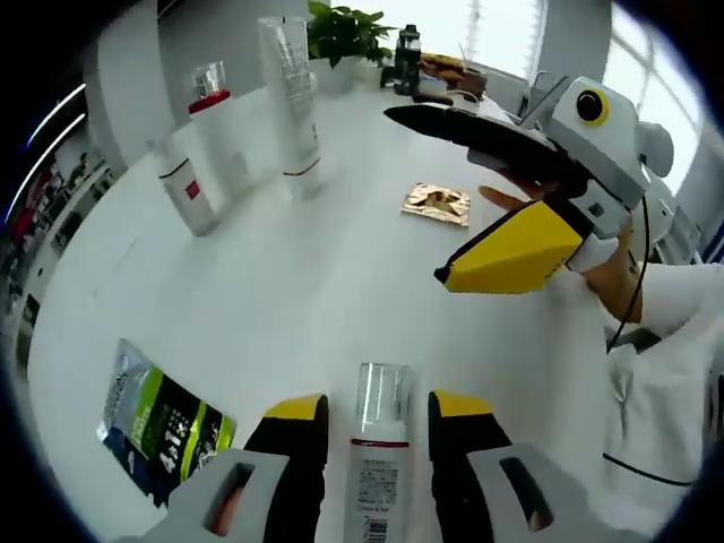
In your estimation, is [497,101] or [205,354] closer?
[205,354]

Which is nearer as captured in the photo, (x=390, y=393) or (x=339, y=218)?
(x=390, y=393)

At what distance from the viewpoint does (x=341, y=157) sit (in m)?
0.278

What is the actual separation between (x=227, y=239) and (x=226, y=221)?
30mm

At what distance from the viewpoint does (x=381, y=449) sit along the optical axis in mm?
89

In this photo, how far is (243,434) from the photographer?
109mm

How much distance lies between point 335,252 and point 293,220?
0.196 feet

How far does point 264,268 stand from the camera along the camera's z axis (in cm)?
17.7

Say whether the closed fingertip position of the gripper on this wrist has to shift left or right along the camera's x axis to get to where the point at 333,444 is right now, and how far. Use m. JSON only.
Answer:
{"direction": "left", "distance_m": 0.020}

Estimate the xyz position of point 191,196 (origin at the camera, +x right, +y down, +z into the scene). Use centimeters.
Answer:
(-16.6, -8.1, 16.2)

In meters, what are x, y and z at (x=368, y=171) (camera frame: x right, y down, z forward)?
(-0.005, -0.132, 0.258)

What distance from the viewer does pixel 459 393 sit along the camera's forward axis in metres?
0.130

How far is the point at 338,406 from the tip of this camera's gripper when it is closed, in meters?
0.027

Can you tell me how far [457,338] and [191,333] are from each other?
0.196 meters

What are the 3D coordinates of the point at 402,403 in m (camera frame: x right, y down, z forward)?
(0.014, 0.058, 0.105)

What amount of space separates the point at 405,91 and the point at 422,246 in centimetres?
60.1

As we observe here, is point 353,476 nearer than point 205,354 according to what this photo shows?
Yes

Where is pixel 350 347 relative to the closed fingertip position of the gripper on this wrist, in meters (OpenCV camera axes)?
(-0.012, -0.011, 0.021)

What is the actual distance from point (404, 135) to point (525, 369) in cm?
36.4

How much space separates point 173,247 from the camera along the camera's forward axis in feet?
0.625

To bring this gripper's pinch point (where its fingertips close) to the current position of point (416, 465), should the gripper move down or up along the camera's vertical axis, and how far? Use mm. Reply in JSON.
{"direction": "down", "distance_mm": 53}

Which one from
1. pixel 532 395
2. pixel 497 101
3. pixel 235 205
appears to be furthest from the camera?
pixel 497 101

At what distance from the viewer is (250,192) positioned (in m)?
0.235

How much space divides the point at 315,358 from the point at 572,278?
252 millimetres

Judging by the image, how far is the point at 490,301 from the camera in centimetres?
16.7

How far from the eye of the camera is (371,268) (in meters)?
0.180

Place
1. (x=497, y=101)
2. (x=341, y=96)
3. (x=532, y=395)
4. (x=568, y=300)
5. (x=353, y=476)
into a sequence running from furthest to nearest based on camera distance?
(x=497, y=101)
(x=341, y=96)
(x=568, y=300)
(x=532, y=395)
(x=353, y=476)
